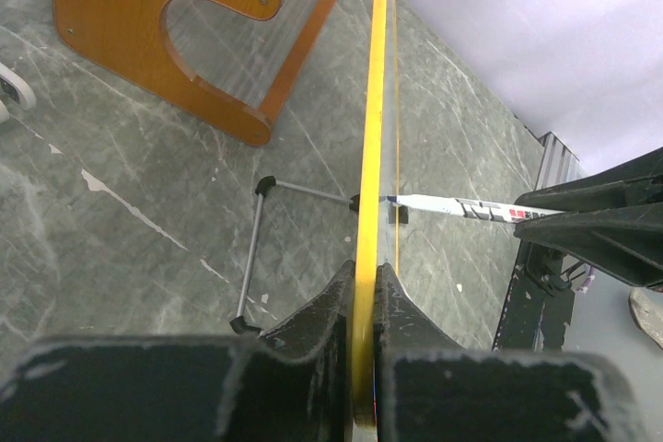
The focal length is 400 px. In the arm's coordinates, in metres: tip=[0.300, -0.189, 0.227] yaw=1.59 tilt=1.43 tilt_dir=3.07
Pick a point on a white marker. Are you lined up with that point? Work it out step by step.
White marker: pixel (474, 209)
Where the gripper would land if lowered straight down: (227, 362)
Error right in the picture: about 0.067 m
Error up in the picture: about 0.053 m
Picture right, in the arm's axes = (cos(yaw), sin(yaw)) = (cos(1.59), sin(1.59)) = (-0.019, 1.000)
Picture up, in the arm's axes = (-sin(yaw), cos(yaw)) = (-1.000, -0.019)
Move = error right * picture right + error up * picture up = 0.067 * (-0.019, 1.000) + 0.053 * (-1.000, -0.019) = (-0.054, 0.066) m
Goal = tip + move = (0.300, -0.189) + (-0.054, 0.066) = (0.246, -0.123) m
Length of the move = sqrt((-0.054)^2 + 0.066^2) = 0.085 m
Lined up (within 0.02 m)? 0.085 >= 0.02, so no
